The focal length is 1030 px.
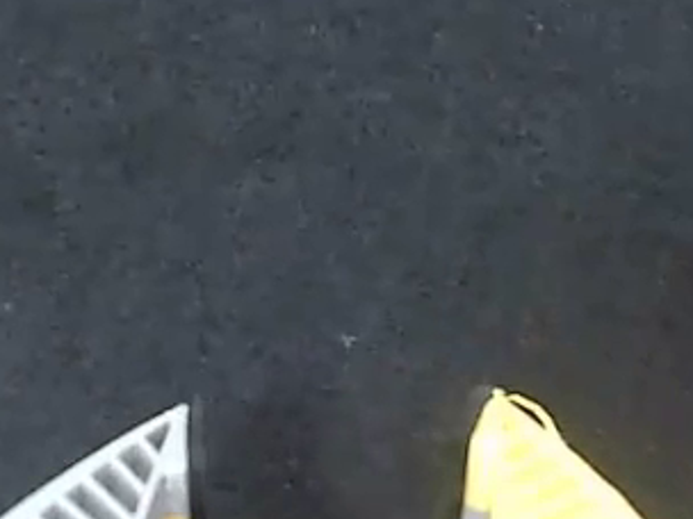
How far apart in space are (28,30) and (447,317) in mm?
80

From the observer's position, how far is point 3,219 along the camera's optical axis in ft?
0.50

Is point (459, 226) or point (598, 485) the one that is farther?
point (459, 226)

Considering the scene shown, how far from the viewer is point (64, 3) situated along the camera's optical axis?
6.39 inches

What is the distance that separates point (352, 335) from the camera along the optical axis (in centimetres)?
16.2

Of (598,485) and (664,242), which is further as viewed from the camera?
(664,242)

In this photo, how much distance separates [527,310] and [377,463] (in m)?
0.04

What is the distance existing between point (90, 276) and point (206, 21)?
4.6 cm

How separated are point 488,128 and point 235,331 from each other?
2.18 inches

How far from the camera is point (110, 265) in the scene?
0.15 metres

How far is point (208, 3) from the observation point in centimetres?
16.9

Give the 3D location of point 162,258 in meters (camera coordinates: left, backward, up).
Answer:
(0.028, -0.157, 0.000)

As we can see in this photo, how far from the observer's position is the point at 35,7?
16.1 centimetres

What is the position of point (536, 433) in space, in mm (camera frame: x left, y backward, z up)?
(-23, -129, -21)

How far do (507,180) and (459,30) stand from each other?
0.089 feet

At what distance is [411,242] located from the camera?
0.17 metres

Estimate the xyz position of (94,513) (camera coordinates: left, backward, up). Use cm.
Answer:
(2.7, -10.9, -2.7)

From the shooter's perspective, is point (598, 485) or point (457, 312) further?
point (457, 312)

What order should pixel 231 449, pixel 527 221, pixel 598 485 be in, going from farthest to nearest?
pixel 527 221
pixel 231 449
pixel 598 485

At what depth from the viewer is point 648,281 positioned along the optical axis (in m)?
0.18

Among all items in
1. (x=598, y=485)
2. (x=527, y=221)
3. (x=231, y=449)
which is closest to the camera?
(x=598, y=485)

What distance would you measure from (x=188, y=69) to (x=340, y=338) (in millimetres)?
49

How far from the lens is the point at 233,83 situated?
0.17 m
